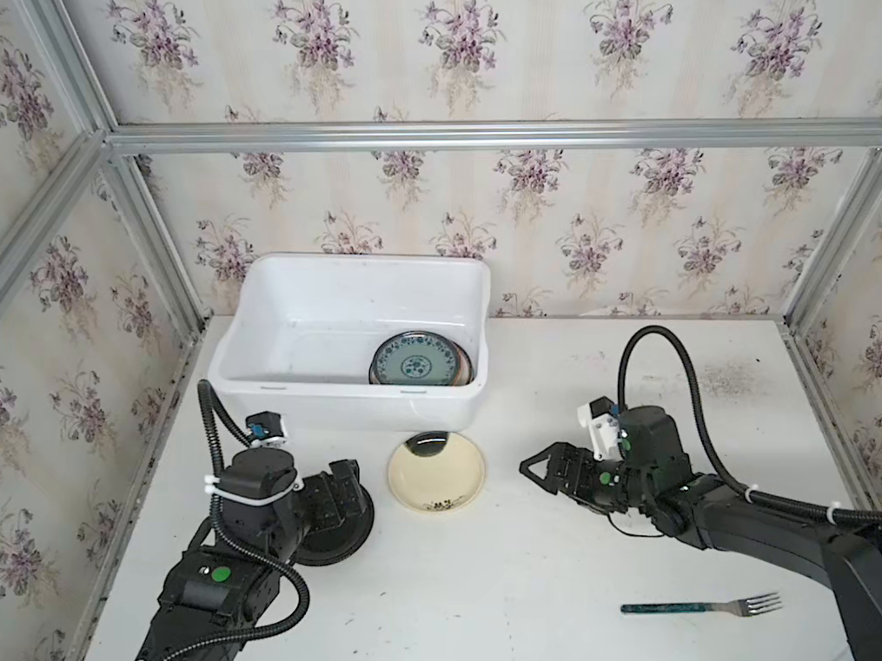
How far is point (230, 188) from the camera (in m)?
1.098
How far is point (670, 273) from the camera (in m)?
1.232
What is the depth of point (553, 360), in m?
1.190
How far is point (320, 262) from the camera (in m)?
1.151
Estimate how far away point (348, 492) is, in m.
0.725
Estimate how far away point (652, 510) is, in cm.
71.0
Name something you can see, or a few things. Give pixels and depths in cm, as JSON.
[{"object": "black round plate", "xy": [347, 532], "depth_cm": 93.4}, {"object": "teal patterned plate", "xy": [410, 357], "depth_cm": 111.6}]
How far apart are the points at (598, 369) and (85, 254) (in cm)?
85.1
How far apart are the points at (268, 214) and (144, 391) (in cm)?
37.8
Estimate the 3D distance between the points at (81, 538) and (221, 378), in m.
0.303
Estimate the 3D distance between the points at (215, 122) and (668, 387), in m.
0.887
